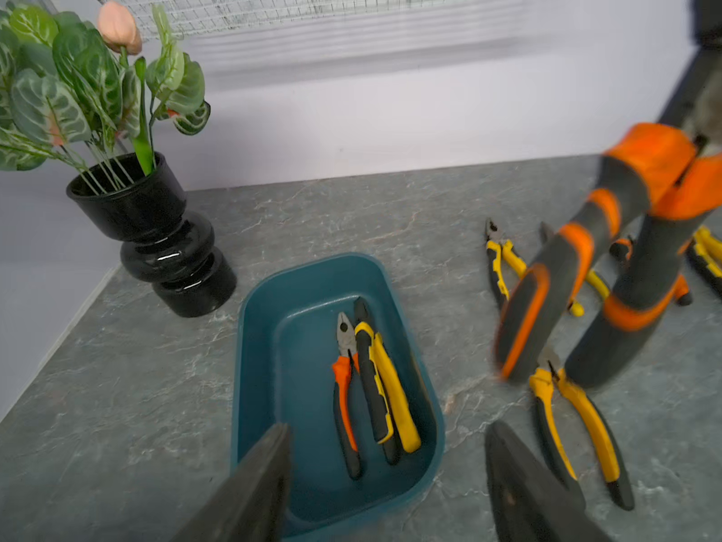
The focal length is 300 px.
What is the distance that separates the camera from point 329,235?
1.665 ft

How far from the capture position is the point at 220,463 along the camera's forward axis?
1.007 ft

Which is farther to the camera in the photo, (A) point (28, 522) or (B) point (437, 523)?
(A) point (28, 522)

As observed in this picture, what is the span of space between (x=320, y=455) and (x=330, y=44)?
554mm

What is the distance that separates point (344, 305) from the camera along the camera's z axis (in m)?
0.40

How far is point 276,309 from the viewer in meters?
0.39

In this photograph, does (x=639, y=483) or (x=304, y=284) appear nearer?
(x=639, y=483)

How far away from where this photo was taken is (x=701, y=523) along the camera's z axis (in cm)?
21.6

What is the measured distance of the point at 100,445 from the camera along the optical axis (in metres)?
0.34

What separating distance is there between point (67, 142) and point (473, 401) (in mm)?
465

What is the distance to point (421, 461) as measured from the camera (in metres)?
0.28

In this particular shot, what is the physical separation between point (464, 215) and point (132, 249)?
458 mm

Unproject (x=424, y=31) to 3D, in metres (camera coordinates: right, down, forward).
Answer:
(0.103, -0.360, 0.479)

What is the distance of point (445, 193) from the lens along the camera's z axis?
0.54 m

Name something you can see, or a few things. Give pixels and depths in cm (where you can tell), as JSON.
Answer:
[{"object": "hanging pliers", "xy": [638, 281]}, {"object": "storage box", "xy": [301, 375], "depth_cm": 34.9}, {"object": "table", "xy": [132, 375], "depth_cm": 39.1}]

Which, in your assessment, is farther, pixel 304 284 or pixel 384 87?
pixel 384 87

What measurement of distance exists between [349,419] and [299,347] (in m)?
0.11

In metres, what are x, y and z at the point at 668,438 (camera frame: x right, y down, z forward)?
(0.273, 0.139, 0.252)
